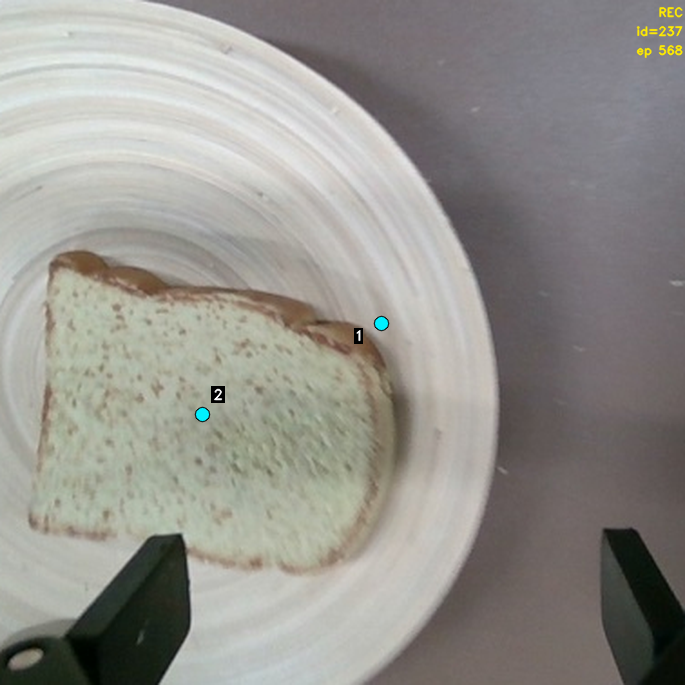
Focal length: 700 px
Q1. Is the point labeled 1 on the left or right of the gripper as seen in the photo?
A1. left

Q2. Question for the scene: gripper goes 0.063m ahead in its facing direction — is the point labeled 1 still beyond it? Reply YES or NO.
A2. YES

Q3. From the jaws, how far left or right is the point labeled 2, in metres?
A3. left: 0.082

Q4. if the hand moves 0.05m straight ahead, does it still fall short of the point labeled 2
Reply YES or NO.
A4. YES

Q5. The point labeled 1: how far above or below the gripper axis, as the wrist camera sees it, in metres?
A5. up: 0.034

